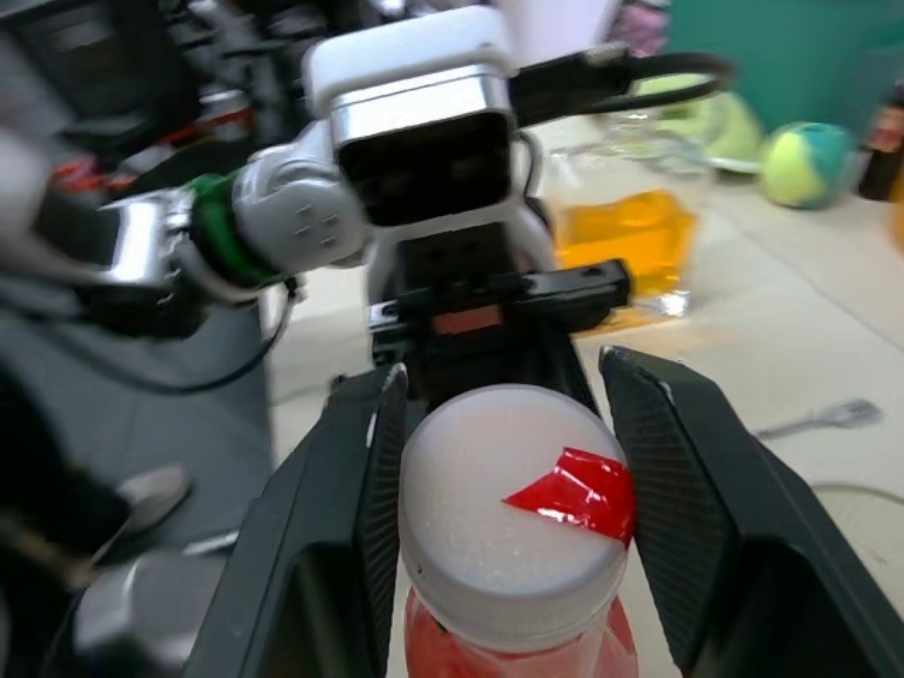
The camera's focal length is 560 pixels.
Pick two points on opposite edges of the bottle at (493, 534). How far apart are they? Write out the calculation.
True span ≈ 2.8 cm
Edges: (401, 539), (593, 529)
Span in the image = √((593 - 401)² + (539 - 529)²) = 192 px
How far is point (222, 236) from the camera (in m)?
0.256
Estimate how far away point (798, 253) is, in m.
0.424
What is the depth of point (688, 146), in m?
0.314
